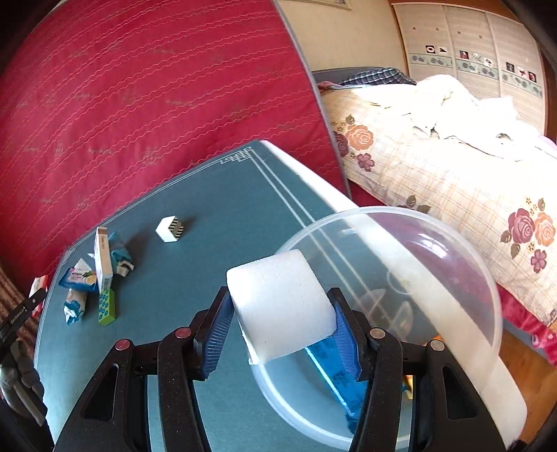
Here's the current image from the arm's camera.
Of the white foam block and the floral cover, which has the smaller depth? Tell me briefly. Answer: The white foam block, it seems.
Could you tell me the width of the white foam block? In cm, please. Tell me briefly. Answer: Looks like 4.6 cm.
